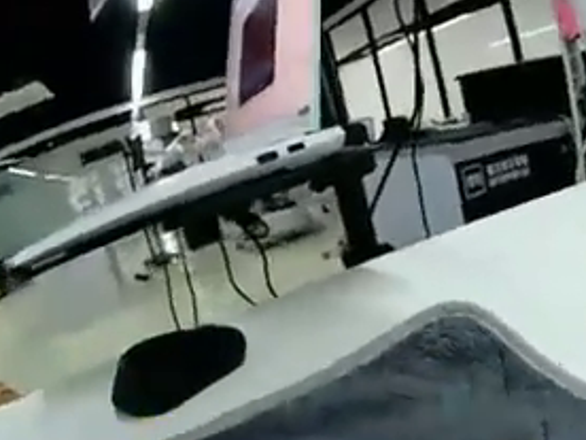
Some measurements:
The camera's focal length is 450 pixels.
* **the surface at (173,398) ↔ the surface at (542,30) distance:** 350 centimetres
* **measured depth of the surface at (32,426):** 27 centimetres
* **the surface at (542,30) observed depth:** 276 centimetres
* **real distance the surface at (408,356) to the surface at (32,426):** 27 centimetres
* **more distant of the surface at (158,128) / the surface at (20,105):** The surface at (158,128)
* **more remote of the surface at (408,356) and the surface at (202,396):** The surface at (202,396)
